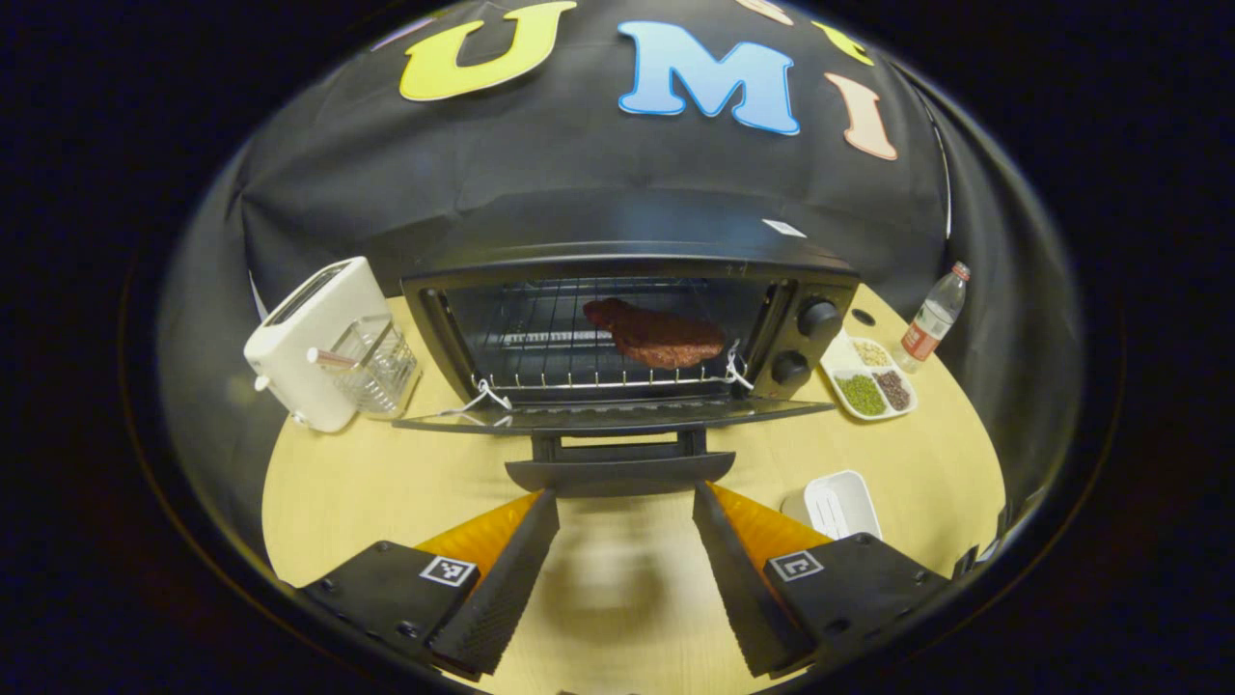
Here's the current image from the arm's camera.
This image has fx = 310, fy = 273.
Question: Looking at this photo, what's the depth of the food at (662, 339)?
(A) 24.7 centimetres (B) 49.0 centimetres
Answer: A

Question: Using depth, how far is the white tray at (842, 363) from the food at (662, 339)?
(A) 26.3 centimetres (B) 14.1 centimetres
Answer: A

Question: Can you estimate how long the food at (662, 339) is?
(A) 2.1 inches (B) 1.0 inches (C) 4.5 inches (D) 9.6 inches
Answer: C

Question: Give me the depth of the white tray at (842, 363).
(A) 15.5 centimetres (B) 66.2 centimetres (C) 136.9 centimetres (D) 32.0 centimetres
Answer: D

